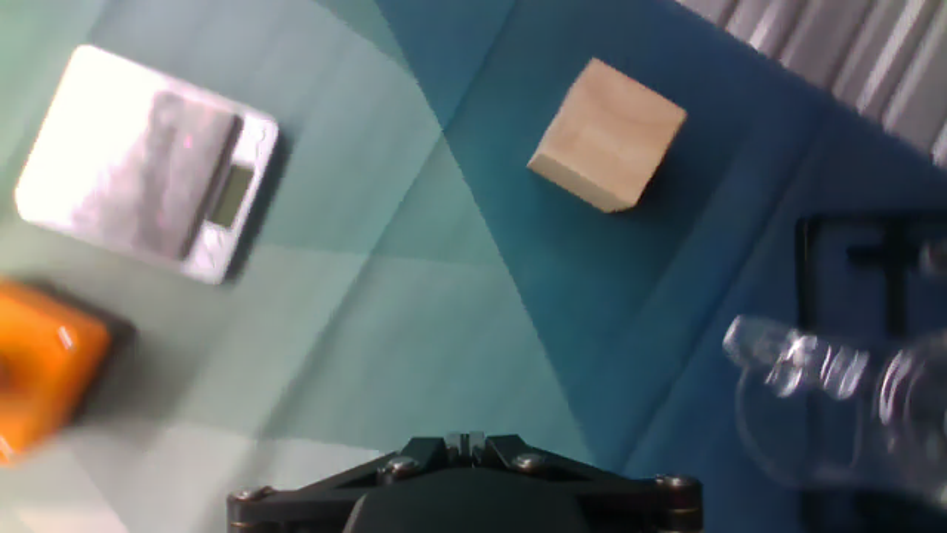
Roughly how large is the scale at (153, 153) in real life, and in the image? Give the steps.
Physical span ≈ 12.5 cm
Edges: (41, 126), (250, 206)
Span in pixels = √((250 - 41)² + (206 - 126)²) = 224 px
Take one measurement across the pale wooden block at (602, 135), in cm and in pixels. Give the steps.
Physical span ≈ 6.1 cm
Edges: (559, 111), (656, 167)
Span in pixels = √((656 - 559)² + (167 - 111)²) = 112 px
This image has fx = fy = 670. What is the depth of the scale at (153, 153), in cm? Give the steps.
Distance = focal length × physical span / span in pixels = 670 × 12.5 / 224 = 37.4 cm
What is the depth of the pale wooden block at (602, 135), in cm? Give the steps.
Distance = focal length × physical span / span in pixels = 670 × 6.1 / 112 = 36.5 cm
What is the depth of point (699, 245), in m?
0.424
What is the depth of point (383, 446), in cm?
41.1
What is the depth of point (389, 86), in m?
0.412
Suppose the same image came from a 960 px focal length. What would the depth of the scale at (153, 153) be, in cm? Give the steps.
Distance = focal length × physical span / span in pixels = 960 × 12.5 / 224 = 53.6 cm
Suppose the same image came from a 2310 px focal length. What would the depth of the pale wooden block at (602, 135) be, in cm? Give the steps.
Distance = focal length × physical span / span in pixels = 2310 × 6.1 / 112 = 125.8 cm
